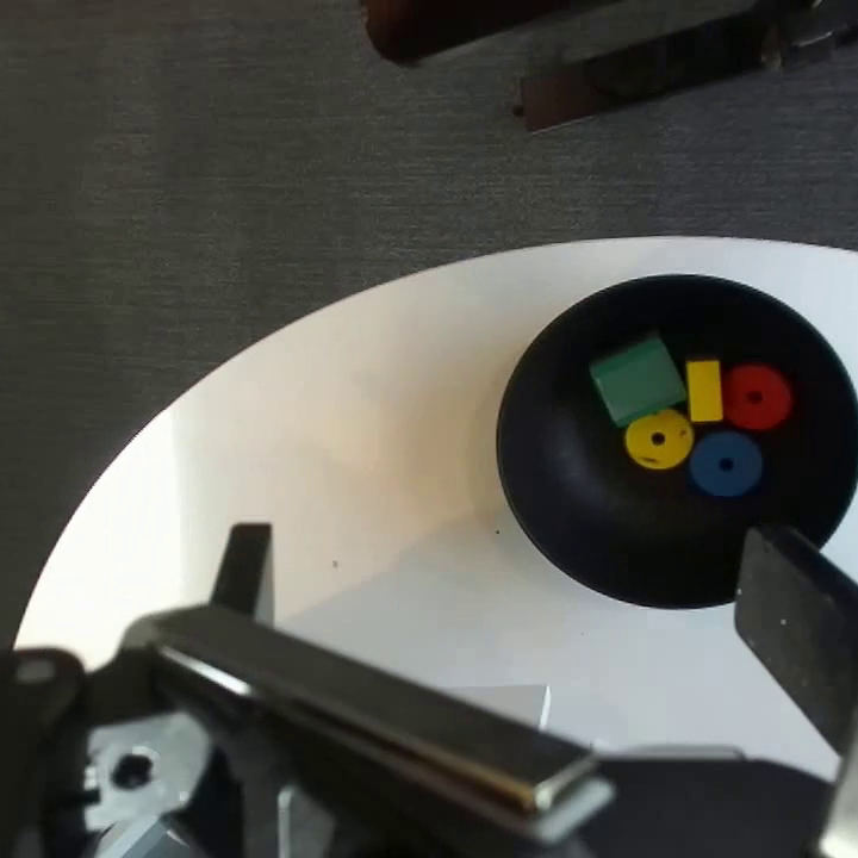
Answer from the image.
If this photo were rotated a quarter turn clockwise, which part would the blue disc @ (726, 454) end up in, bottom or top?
Bottom.

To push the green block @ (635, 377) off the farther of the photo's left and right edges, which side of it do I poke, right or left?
Right.

